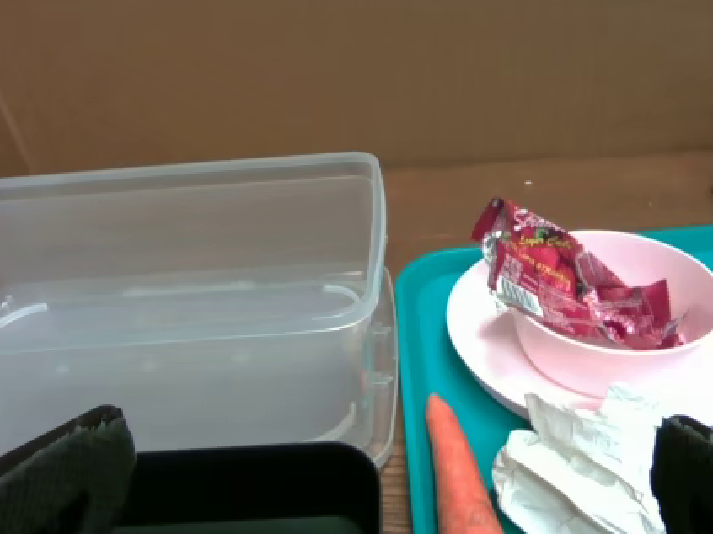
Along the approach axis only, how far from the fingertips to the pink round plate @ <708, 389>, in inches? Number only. 6.0
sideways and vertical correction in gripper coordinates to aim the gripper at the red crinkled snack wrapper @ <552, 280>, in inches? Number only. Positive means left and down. (-3.7, 3.6)
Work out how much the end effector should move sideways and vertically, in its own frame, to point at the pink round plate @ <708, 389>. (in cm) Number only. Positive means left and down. (-16.5, 12.2)
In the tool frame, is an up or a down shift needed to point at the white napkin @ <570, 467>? down
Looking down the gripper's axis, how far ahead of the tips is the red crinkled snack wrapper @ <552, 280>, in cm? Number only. 21.1
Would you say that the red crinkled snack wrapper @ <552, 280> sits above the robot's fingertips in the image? yes
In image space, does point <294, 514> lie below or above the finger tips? below
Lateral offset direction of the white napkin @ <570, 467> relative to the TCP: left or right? right
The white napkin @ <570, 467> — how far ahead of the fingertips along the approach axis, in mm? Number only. 99
